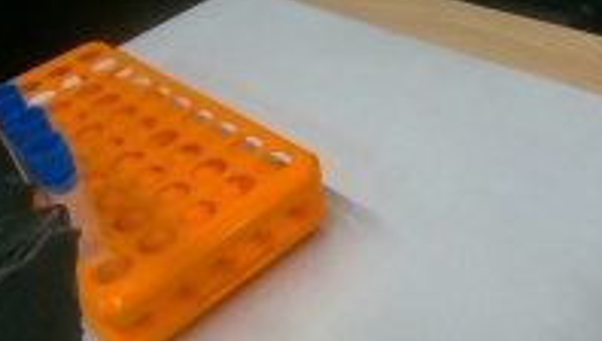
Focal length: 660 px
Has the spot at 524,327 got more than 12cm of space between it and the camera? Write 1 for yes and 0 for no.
1
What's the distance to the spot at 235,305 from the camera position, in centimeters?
Approx. 31.7cm.
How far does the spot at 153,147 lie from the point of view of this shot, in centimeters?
Approx. 35.1cm.
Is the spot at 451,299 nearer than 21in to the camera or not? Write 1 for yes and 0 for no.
1
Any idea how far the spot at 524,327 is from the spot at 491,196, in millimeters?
Approx. 85mm.
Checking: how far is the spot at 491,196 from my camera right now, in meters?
Approx. 0.340m.
